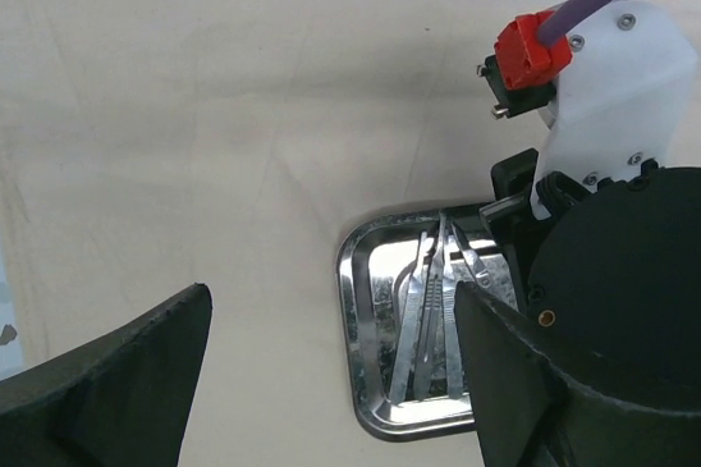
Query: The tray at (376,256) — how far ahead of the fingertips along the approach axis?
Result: 111 mm
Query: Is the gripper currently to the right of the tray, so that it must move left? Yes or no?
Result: No
